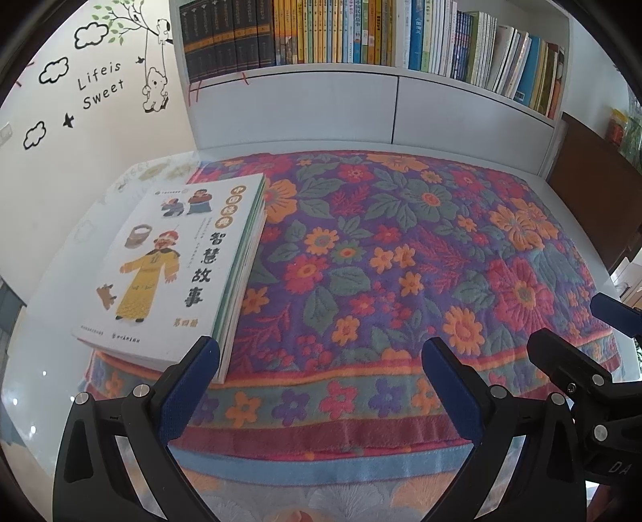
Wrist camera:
The point at column 361, row 414 is how far from the point at column 341, row 96 in m? No need to be exact.
0.56 m

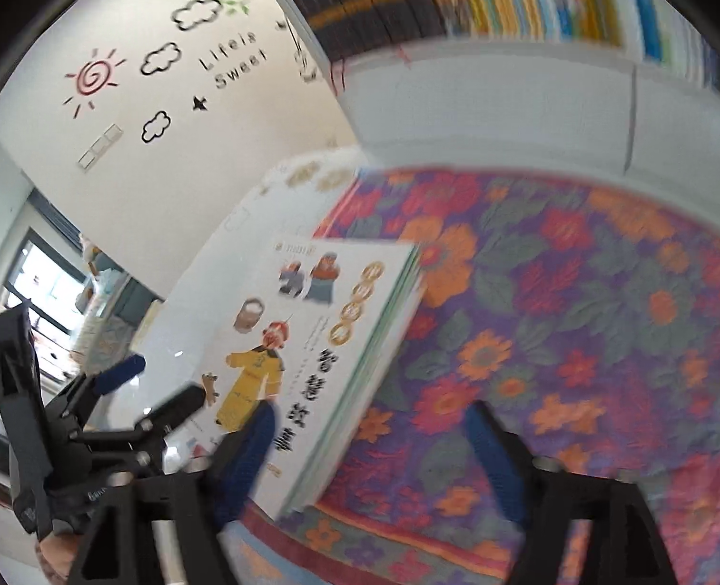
The point at column 441, row 503 is how far from the point at column 472, row 197 in m? No need to be exact.
0.32 m

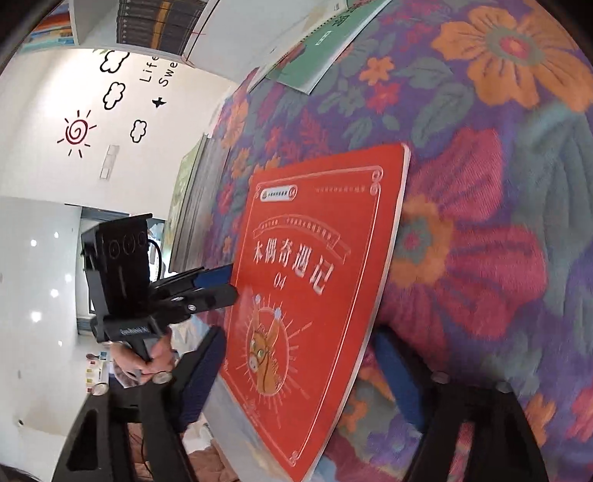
The point at column 366, row 90 is how far from the point at column 152, row 151 in m? No need to be exact.
1.72 m

